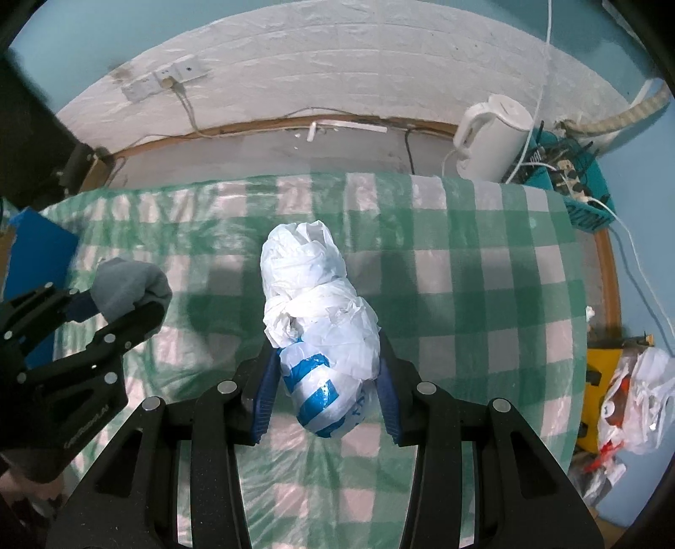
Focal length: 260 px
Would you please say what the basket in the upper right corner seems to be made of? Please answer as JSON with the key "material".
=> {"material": "plastic"}
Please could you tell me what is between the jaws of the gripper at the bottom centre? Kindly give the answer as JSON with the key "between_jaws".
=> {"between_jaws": "a bundled white plastic bag with blue markings"}
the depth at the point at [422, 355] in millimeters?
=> about 186 mm
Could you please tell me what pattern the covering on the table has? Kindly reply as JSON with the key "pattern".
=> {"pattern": "checked"}
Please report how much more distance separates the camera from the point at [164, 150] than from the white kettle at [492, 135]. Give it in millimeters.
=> about 359 mm
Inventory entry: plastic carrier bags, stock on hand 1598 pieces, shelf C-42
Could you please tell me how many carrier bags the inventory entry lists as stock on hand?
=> 1598 pieces
